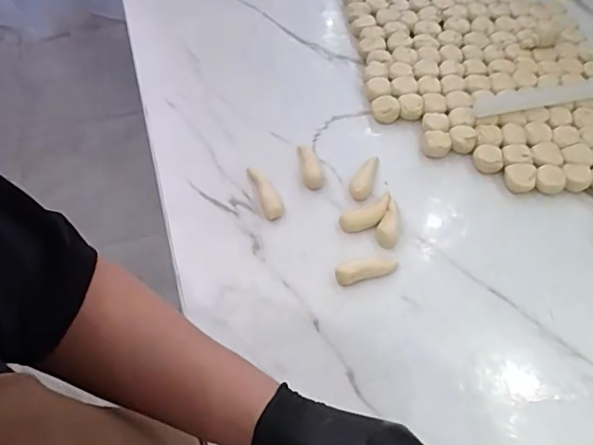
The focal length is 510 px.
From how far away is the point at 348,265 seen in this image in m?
0.635

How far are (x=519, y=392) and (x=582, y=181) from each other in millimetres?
318

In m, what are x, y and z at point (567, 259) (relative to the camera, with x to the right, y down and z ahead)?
(0.345, 0.047, 0.643)

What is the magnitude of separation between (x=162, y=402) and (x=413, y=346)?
1.032ft

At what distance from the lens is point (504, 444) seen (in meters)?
0.529

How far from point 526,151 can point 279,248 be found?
0.381 meters

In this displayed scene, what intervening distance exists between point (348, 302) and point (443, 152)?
0.895 feet

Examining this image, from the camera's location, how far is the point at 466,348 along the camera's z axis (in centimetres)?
58.3

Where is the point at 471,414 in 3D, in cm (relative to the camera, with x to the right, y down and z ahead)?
(18.8, 20.7, 54.5)

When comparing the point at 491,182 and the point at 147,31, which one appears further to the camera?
the point at 147,31

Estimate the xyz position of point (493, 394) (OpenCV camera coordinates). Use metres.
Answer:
(0.216, 0.189, 0.556)

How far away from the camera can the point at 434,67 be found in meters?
0.811

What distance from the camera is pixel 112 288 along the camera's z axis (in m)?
0.384

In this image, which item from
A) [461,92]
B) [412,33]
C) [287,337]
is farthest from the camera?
[412,33]

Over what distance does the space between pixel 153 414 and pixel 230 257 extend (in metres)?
0.289

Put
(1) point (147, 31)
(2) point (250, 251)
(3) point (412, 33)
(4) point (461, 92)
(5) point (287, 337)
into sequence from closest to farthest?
(5) point (287, 337)
(2) point (250, 251)
(4) point (461, 92)
(3) point (412, 33)
(1) point (147, 31)

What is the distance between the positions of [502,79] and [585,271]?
0.334 m

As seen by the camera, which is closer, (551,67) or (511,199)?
(511,199)

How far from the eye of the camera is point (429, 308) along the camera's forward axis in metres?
0.611

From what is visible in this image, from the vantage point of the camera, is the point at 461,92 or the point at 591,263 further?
the point at 461,92

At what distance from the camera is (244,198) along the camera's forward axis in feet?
2.356

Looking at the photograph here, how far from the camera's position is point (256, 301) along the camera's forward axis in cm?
61.8

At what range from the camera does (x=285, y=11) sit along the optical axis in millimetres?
1382
